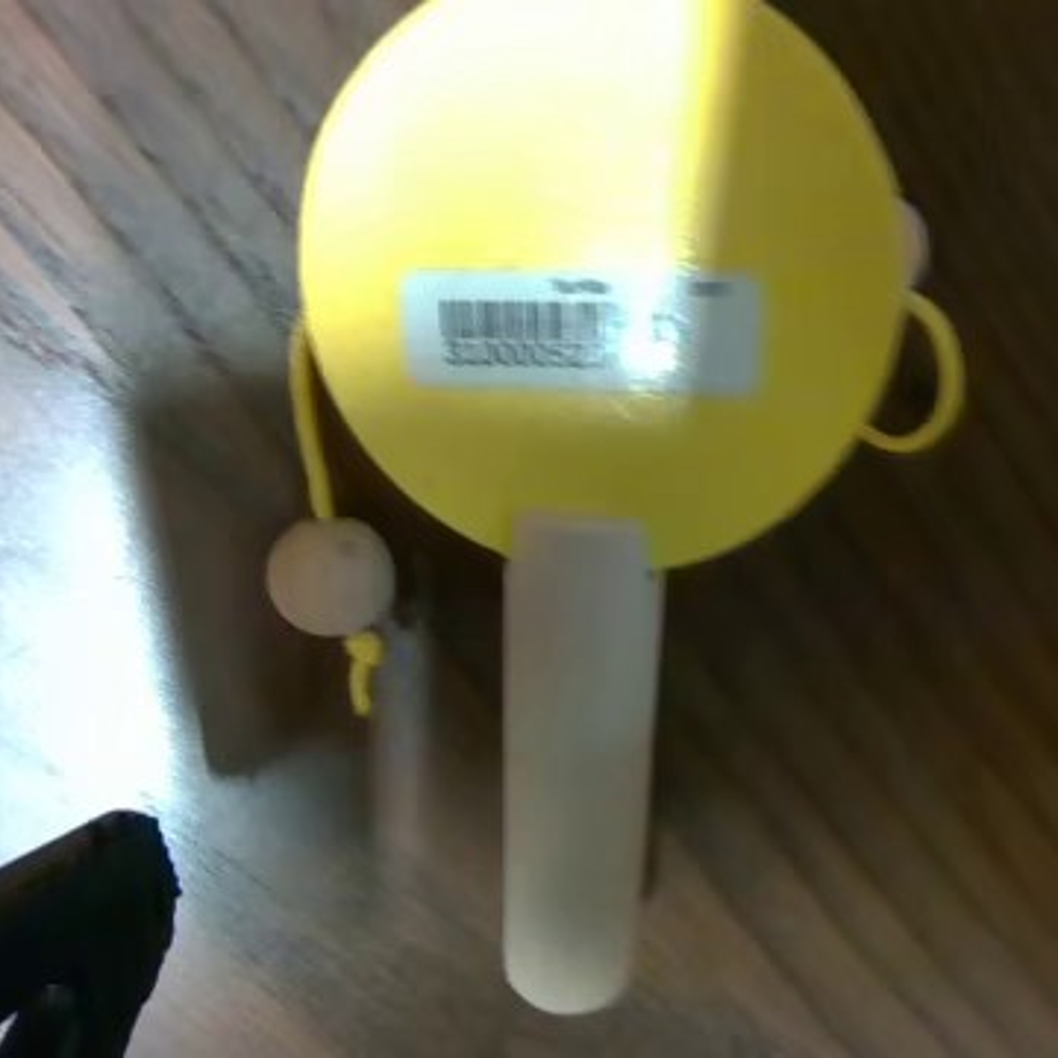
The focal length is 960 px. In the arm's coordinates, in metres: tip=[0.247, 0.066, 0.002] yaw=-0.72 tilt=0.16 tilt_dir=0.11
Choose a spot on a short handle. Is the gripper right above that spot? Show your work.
Short handle: pixel (583, 577)
Where the gripper would land: (599, 839)
Offset right in the image ≈ -0.002 m
Offset up in the image ≈ 0.030 m
Image right, in the arm's axes = (cos(yaw), sin(yaw)) = (cos(-0.72), sin(-0.72)) = (0.752, -0.659)
Image up, in the arm's axes = (-sin(yaw), cos(yaw)) = (0.659, 0.752)
Move = offset right × image right + offset up × image up = -0.002 × (0.752, -0.659) + 0.030 × (0.659, 0.752) = (0.018, 0.024) m
Goal = tip + move = (0.247, 0.066) + (0.018, 0.024) = (0.265, 0.090) m
Distance to move = √(0.018² + 0.024²) = 0.030 m
Lined up (within 0.02 m)? 0.030 ≥ 0.02, so no
